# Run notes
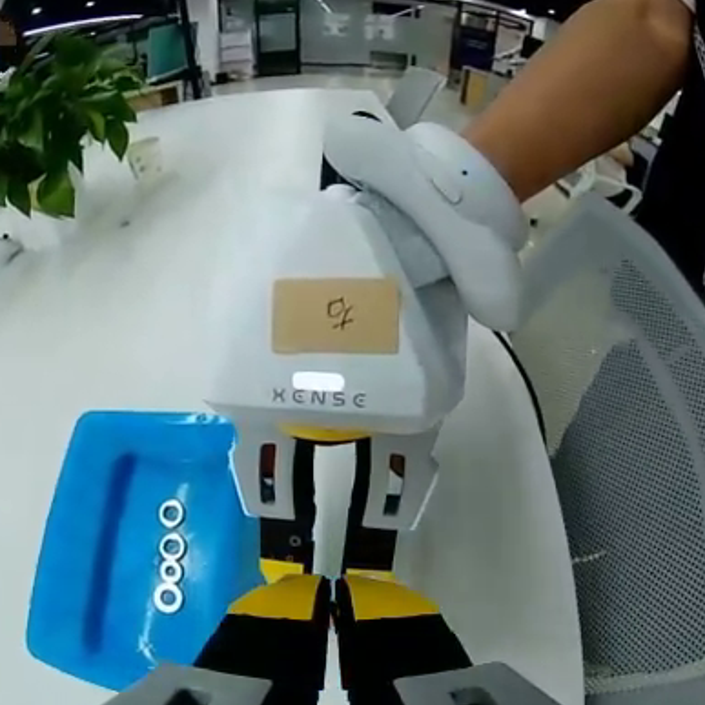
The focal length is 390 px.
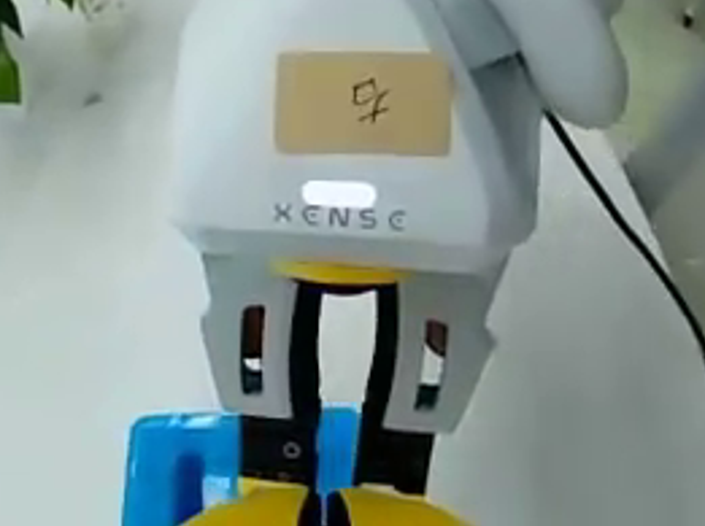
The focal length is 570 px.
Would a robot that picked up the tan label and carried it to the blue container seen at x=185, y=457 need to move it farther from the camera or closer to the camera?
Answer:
Farther
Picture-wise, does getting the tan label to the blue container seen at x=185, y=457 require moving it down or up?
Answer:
Down
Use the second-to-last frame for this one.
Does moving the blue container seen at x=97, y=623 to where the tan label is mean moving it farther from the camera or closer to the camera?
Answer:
Closer
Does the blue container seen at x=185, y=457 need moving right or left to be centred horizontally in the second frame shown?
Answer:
Right
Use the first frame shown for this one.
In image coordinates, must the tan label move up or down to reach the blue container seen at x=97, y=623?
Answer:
Down
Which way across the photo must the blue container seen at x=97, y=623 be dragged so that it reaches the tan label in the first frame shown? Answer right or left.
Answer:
Right
